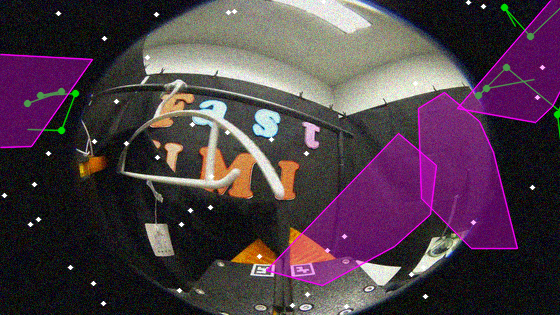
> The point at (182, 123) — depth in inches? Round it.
Approximately 29 inches
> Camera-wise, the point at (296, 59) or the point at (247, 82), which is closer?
The point at (247, 82)
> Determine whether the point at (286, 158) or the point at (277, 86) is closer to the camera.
The point at (286, 158)
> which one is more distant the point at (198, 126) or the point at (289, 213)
The point at (289, 213)
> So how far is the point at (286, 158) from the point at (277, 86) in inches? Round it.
Approximately 53 inches
